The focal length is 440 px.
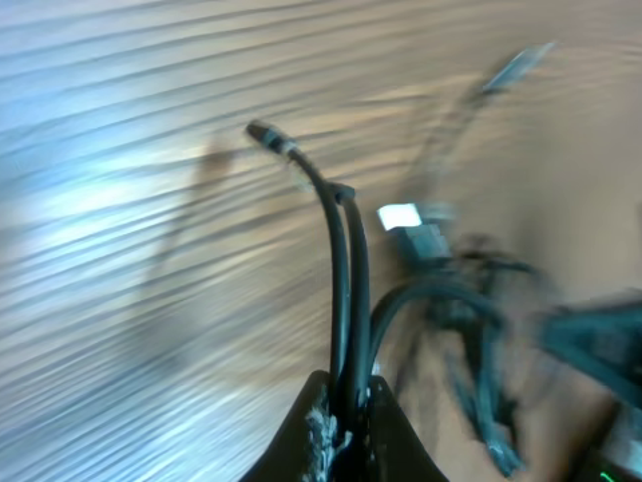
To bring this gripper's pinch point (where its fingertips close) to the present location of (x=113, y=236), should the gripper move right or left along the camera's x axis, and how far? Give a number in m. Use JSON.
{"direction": "left", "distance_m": 0.082}

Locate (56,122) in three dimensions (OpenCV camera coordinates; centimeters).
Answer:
(-8.9, -4.0, 15.4)

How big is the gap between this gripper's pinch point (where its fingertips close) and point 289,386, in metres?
0.123

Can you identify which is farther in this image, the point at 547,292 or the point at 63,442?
the point at 547,292

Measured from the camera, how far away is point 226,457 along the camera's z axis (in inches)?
7.54

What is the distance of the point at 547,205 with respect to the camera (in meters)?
0.377

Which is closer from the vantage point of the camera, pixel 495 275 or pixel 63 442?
pixel 63 442

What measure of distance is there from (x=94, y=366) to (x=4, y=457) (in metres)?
0.035

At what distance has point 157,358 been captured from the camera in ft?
0.571

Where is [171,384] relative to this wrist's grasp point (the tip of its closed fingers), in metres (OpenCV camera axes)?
(-0.066, 0.023, 0.082)

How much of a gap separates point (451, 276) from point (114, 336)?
203 mm

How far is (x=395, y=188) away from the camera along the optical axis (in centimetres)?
25.5

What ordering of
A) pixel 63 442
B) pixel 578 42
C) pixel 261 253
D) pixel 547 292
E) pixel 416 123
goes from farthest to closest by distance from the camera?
pixel 578 42, pixel 547 292, pixel 416 123, pixel 261 253, pixel 63 442

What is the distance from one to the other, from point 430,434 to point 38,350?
0.735 feet

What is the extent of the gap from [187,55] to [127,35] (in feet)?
0.074

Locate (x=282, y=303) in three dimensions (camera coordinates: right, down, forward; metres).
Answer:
(-0.018, 0.030, 0.209)

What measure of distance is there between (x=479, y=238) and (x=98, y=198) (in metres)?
0.245

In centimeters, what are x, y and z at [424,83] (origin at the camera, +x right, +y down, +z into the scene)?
(6.6, -10.0, 27.1)

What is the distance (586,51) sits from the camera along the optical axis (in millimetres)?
430

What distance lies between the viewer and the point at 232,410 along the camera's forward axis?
0.632 feet

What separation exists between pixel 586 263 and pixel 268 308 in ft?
1.239

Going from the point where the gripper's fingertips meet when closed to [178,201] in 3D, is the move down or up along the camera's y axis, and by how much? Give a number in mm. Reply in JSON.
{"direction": "up", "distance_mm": 50}

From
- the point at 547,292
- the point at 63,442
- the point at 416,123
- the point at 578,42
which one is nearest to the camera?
the point at 63,442

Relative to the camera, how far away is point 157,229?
0.570ft

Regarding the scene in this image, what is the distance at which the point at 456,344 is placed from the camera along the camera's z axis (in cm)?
26.0

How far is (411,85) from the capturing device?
0.263 m
